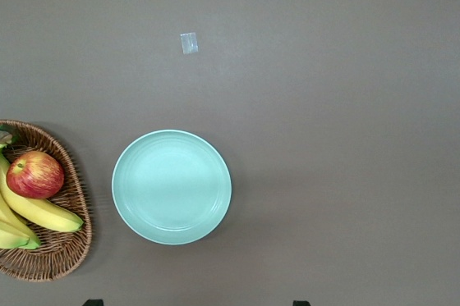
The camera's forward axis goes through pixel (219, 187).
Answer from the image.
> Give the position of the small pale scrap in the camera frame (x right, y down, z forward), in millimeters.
(-46, -229, 502)
